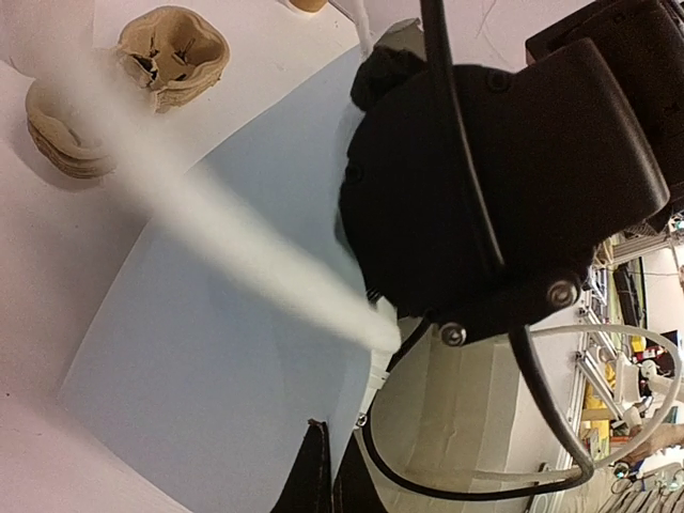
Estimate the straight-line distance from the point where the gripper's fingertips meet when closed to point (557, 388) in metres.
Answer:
0.727

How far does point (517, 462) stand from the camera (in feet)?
1.600

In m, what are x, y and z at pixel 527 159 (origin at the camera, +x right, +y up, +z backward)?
(0.034, 0.016, -0.056)

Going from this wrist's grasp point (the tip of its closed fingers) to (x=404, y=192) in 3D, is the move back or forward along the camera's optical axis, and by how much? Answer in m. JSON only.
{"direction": "back", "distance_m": 0.022}

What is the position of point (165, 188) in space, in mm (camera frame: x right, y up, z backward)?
(-166, 61, -332)

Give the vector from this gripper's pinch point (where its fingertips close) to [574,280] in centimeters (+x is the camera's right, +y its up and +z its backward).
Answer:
(4.4, 4.7, 3.7)

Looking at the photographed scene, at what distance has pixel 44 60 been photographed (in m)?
0.263

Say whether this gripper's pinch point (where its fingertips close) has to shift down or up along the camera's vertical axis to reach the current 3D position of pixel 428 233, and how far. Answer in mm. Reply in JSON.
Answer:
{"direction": "up", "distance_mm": 56}

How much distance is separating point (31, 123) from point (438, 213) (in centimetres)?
30.9

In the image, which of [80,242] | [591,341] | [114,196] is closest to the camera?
[80,242]

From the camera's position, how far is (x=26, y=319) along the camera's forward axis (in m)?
0.231

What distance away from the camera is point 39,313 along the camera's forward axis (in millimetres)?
239

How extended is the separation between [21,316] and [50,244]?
7.0cm

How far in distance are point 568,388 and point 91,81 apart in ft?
3.097

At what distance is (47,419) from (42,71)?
35.0 cm

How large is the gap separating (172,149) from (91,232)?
0.400 ft

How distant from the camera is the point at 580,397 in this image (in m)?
0.663

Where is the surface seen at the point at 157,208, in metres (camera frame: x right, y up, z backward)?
(-0.169, 0.040, -0.323)

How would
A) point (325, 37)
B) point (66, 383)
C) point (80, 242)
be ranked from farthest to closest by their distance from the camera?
point (325, 37) → point (80, 242) → point (66, 383)

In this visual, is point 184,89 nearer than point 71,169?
No

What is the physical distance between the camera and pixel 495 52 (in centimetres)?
56.9

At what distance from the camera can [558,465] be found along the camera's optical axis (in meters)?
0.539

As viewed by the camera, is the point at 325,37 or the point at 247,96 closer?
the point at 247,96

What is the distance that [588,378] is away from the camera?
0.705 metres

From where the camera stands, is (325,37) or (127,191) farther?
(325,37)

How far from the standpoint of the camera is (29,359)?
0.733 feet

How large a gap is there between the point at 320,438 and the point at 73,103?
1.104ft
